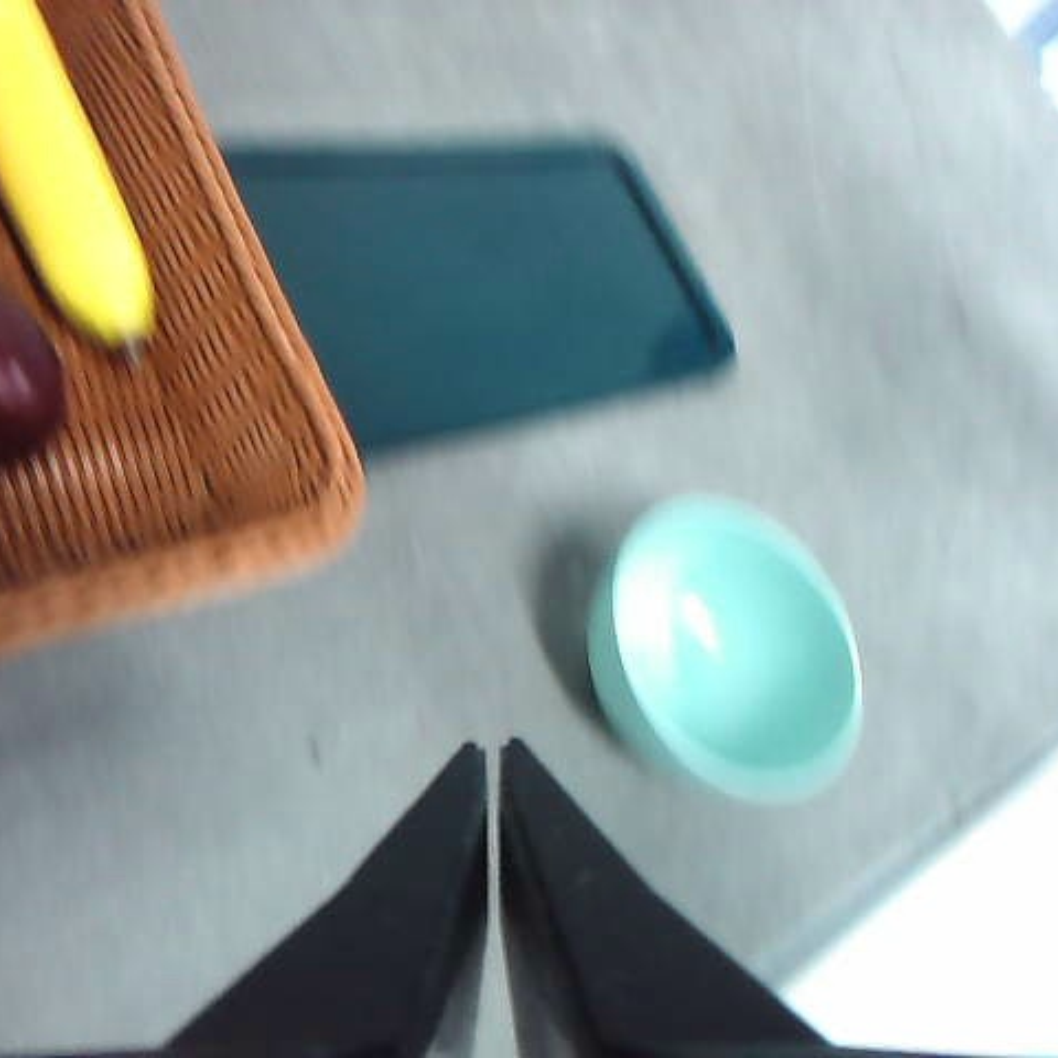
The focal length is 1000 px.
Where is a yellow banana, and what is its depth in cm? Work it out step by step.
Position in the image: (16, 93)
Edges: (1, 192), (100, 148)
Size in pixels = sqrt((100 - 1)^2 + (192 - 148)^2) = 108 px
Real size: about 3.8 cm
Distance = focal length * real size / size in pixels = 1000 * 3.8 / 108 = 35.2 cm
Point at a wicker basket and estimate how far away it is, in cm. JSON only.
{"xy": [201, 468], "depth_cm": 37.5}
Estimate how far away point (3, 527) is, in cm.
33.4
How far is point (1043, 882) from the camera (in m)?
0.499
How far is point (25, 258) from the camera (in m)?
0.371
